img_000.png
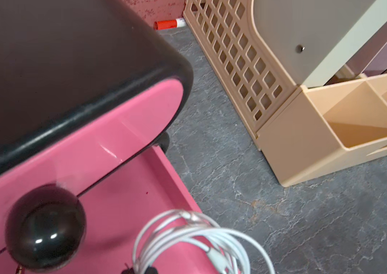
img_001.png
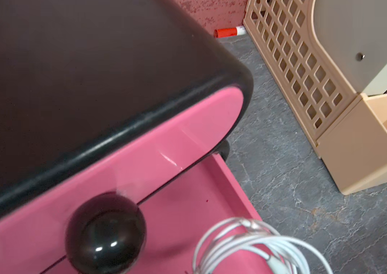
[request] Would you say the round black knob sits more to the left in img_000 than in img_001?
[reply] Yes
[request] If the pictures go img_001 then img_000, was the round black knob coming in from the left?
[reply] No
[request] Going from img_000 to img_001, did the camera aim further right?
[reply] No
